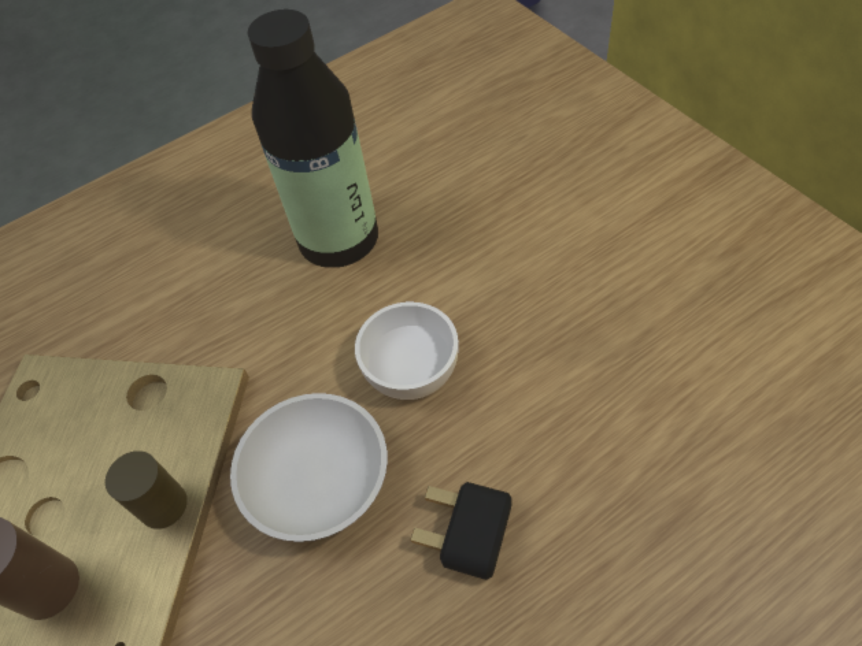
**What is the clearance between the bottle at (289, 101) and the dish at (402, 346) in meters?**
0.057 meters.

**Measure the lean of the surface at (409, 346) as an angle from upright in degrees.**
90°.

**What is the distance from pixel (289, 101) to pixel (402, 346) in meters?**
0.145 meters.

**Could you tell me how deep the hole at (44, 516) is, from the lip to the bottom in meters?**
0.005 meters.

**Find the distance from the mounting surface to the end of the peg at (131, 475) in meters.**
0.038 meters.

